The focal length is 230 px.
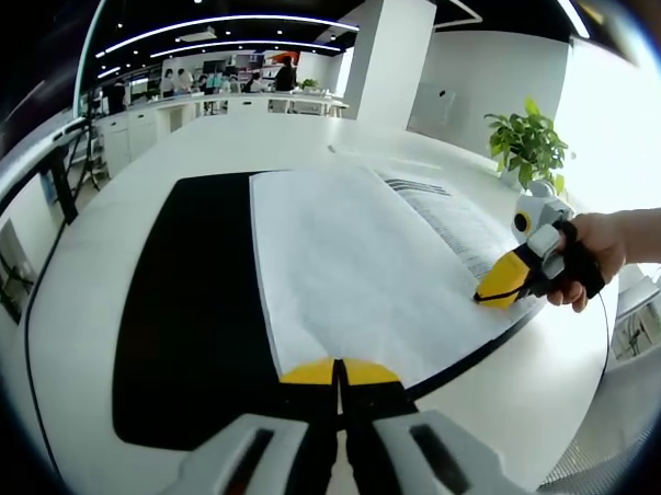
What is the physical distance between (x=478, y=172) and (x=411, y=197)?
561 millimetres

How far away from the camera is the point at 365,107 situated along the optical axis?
2.427 m

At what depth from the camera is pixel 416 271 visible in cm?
18.8

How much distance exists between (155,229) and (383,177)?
312mm

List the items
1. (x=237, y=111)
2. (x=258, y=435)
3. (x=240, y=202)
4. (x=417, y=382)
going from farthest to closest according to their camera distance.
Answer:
1. (x=237, y=111)
2. (x=240, y=202)
3. (x=417, y=382)
4. (x=258, y=435)

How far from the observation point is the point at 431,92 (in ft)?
8.595

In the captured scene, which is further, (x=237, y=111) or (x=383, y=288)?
(x=237, y=111)

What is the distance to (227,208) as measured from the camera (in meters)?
0.230

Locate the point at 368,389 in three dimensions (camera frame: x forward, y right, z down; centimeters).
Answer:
(7.4, 1.4, 5.3)

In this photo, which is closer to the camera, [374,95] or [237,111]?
[237,111]

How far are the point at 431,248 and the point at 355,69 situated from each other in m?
3.104

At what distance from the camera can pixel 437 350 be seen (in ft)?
0.431

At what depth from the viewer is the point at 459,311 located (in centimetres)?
15.8

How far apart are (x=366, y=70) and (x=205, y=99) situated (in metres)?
1.816

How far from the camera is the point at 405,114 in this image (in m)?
2.611

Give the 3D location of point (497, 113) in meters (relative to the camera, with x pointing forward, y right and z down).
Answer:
(1.820, 1.921, -1.591)

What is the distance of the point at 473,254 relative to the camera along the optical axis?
0.716 ft

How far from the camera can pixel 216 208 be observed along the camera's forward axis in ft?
0.747

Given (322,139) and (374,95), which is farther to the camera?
(374,95)

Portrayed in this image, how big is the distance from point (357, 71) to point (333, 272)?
10.083 feet

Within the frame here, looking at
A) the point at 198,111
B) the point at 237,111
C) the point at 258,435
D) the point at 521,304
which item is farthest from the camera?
the point at 198,111

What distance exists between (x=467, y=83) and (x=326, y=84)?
4627 mm

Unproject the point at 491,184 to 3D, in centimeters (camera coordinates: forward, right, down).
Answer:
(56.3, 49.1, -19.7)
